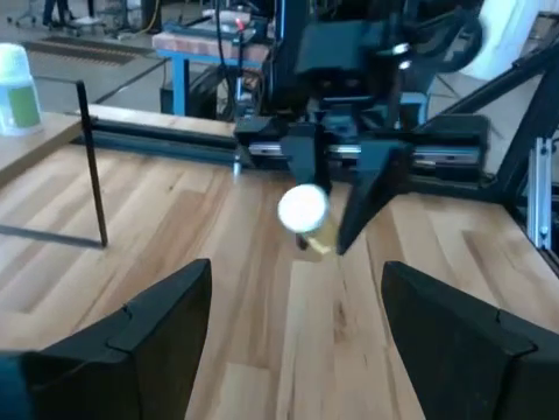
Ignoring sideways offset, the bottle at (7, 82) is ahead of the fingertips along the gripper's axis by 7.6 in.
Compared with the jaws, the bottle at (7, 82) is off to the left.
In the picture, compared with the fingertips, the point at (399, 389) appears lower.
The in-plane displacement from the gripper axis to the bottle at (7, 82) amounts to 8.0 in left and 2.0 in up.
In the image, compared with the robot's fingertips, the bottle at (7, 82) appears higher.
